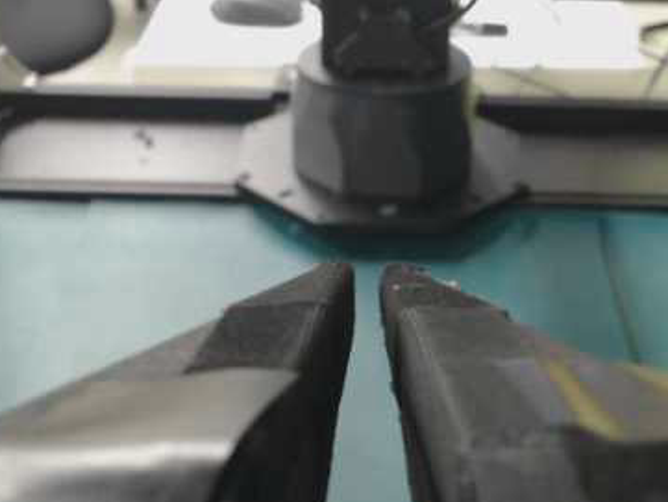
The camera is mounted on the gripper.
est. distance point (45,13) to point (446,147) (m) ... 1.099
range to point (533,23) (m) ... 1.144
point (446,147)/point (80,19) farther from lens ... point (80,19)
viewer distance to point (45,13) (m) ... 1.701
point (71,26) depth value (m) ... 1.669
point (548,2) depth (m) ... 1.195
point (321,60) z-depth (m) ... 0.734
